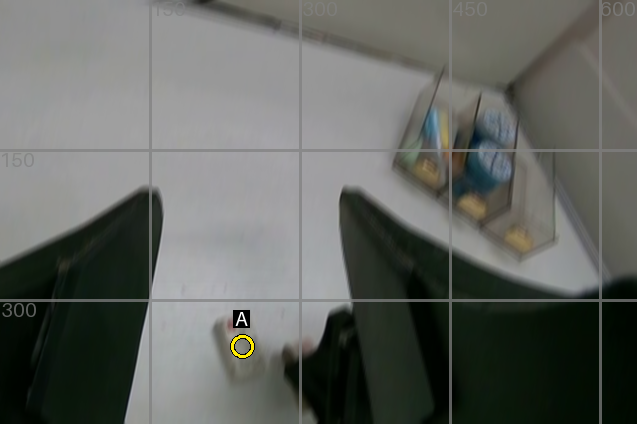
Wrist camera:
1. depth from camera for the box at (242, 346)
approximately 17.2 in
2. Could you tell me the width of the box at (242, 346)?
approximately 1.4 in
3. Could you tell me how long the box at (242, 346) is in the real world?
approximately 2.1 in
